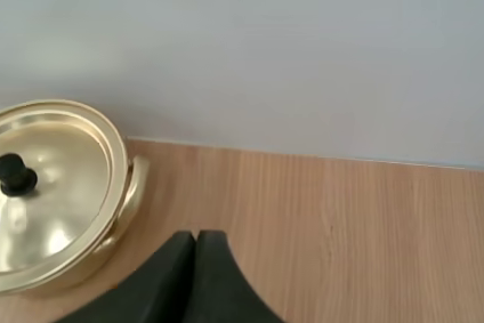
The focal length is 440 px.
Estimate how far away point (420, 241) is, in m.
0.382
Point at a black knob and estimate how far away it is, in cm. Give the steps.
Pixel: (18, 180)
Endpoints: (3, 155), (25, 193)
Size in pixels = √((25 - 3)² + (193 - 155)²) = 44 px
Real size ≈ 3.3 cm
Depth = focal length · real size / size in pixels = 440 · 3.3 / 44 = 33.0 cm
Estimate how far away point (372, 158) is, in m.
0.432
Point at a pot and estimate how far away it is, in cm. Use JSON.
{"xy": [25, 203], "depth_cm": 34.1}
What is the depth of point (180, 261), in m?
0.096
